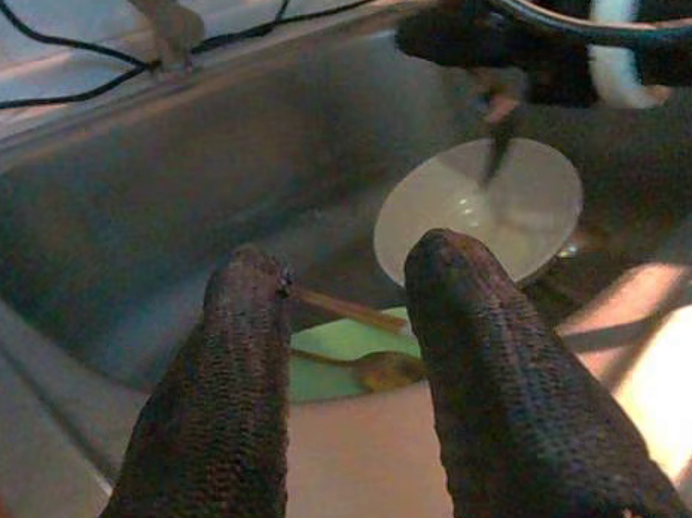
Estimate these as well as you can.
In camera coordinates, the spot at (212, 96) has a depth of 47 centimeters.
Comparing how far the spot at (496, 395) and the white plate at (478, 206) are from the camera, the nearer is the spot at (496, 395).
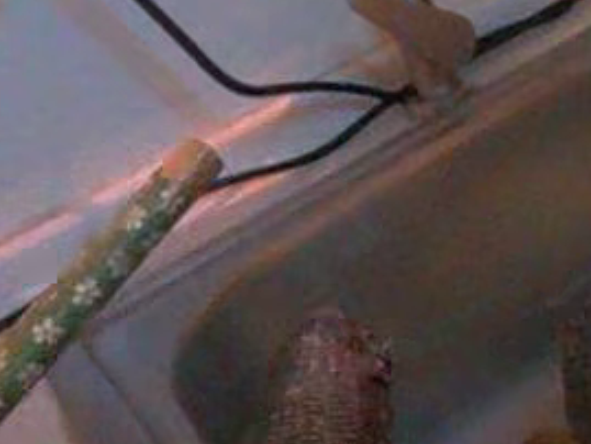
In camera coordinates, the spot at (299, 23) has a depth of 53 centimeters.
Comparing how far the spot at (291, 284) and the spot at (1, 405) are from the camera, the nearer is the spot at (1, 405).
